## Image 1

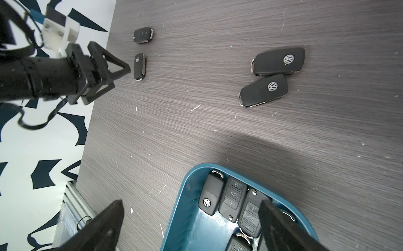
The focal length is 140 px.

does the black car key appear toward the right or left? right
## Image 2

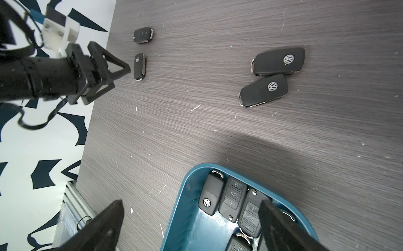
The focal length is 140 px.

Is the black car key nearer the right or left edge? right
